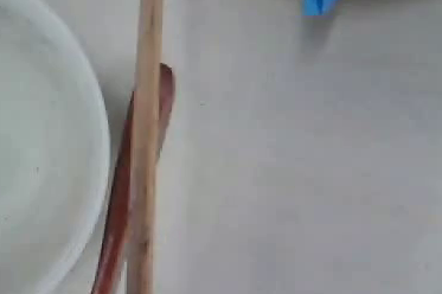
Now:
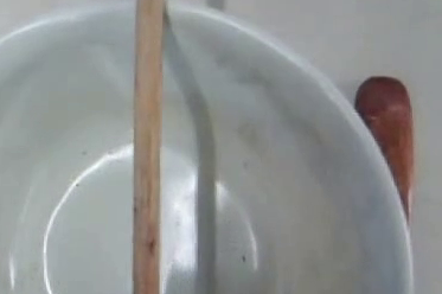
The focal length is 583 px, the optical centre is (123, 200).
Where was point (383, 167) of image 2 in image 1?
[105, 122]
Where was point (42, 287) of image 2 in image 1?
out of view
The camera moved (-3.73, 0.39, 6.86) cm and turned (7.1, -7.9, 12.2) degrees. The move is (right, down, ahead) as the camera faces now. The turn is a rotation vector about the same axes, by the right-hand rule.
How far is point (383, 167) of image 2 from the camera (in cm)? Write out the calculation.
In image 1: (105, 122)
Lens distortion: small
Corrected for the turn = (105, 122) rotated by (-7.1, 7.9, -12.2) degrees = (177, 191)
Disparity in x = 177 − 383 = -206 px
Pixels from centre = 177 − 123 = 54 px
Depth = (focal length × move right − pixels from centre × move ahead) / disparity = (583 × (-3.73) − 54 × 6.86) / (-206) = (-2174.59 − 370.44) / (-206) = -2545.03 / (-206) = 12.4 cm
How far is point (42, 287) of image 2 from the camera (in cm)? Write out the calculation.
In image 1: out of view, so can't triangulate
Depth by eye ≈ 18.7 cm
